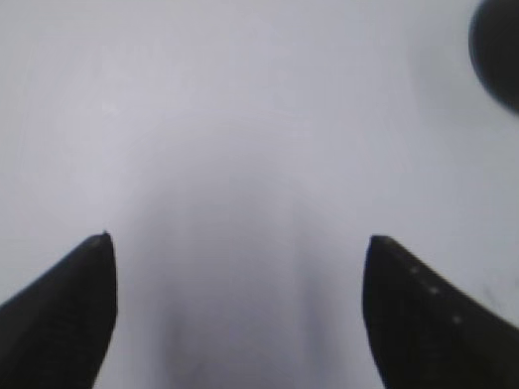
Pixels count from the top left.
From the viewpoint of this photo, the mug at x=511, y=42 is 25cm away.
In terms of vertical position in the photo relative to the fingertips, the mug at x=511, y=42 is further up.
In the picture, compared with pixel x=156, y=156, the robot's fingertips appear lower.
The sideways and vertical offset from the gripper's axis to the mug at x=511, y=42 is 14cm to the right and 3cm up.
